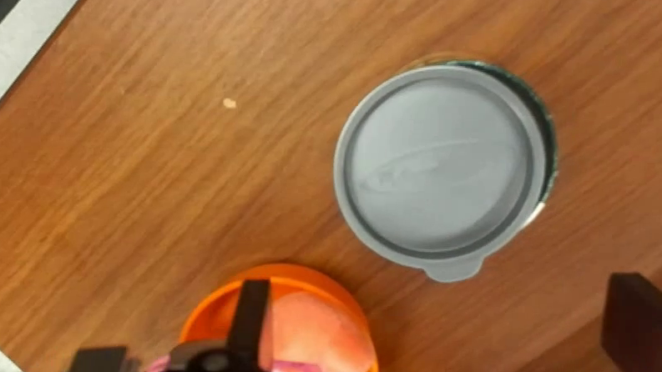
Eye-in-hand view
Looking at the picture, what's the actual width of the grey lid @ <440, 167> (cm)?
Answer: About 7.1 cm.
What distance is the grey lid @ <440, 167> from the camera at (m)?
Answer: It's roughly 0.201 m from the lens.
